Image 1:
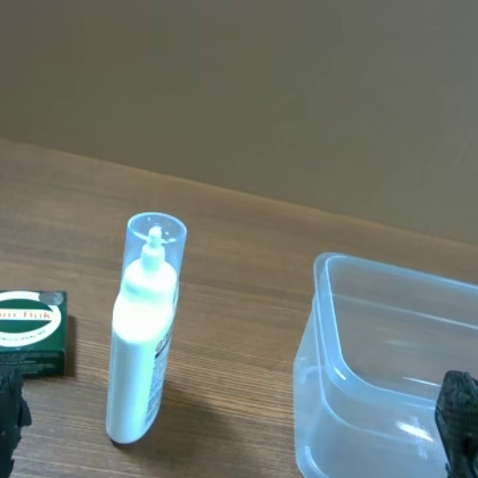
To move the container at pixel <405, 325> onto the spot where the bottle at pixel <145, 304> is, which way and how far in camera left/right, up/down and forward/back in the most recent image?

17.5 cm left, 3.4 cm up, 11.8 cm back

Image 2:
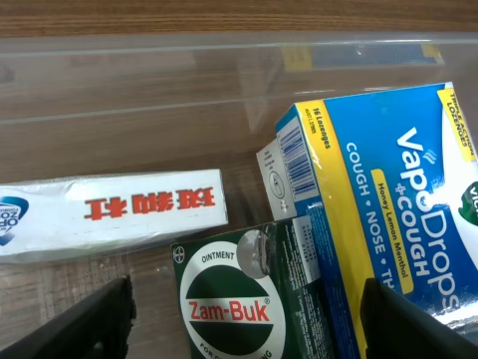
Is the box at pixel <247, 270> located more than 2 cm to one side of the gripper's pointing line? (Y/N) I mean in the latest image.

N

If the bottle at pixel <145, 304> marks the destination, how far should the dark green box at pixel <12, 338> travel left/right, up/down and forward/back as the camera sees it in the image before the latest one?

9.8 cm right, 3.2 cm up, 6.3 cm back

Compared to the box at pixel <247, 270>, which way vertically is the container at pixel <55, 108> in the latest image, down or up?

Up

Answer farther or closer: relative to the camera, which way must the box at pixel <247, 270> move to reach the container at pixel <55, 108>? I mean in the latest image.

Farther

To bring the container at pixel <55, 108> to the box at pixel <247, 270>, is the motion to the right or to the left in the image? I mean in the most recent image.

Right

